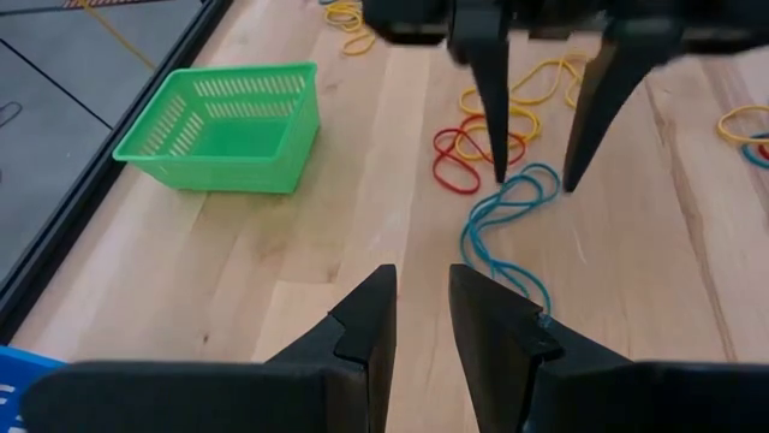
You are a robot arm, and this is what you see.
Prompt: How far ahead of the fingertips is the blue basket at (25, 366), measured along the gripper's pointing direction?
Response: approximately 8.9 centimeters

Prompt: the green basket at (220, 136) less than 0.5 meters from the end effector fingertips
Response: yes

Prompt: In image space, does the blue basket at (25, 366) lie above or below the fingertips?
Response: below

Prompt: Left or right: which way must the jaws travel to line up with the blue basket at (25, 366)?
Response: left

